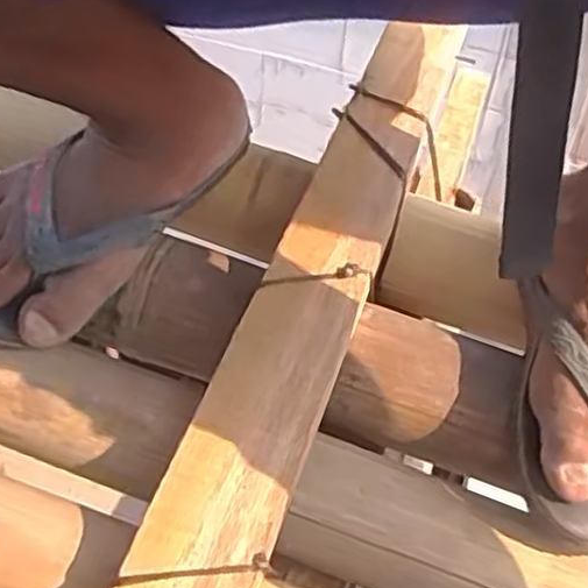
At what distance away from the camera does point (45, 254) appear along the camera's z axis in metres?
0.45

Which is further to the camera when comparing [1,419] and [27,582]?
[1,419]

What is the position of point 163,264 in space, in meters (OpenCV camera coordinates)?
(-0.079, -0.017, 0.493)

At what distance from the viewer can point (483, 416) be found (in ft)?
1.48

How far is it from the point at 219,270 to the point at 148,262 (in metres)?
0.04

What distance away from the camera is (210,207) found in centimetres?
53.9

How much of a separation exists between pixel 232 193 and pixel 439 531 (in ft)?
0.86

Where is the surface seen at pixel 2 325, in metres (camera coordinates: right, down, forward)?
(-0.161, 0.018, 0.457)

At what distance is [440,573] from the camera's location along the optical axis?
40.2cm

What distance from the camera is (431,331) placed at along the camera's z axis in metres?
0.47

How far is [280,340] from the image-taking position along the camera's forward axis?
0.42m

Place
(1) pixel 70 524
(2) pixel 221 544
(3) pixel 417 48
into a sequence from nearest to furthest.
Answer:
(2) pixel 221 544 → (1) pixel 70 524 → (3) pixel 417 48

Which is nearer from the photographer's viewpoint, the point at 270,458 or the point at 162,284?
the point at 270,458

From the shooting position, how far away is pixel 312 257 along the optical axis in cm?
46.0

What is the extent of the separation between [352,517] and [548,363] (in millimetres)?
131

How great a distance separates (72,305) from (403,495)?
0.685ft

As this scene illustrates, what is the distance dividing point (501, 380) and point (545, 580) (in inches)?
4.50

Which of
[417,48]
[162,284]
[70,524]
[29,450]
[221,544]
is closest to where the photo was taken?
[221,544]

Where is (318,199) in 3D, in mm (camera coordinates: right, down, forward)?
(15, -57, 488)

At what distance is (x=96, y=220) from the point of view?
0.47m

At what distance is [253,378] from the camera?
1.342 ft

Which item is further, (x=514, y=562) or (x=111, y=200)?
(x=111, y=200)

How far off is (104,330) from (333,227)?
151 mm
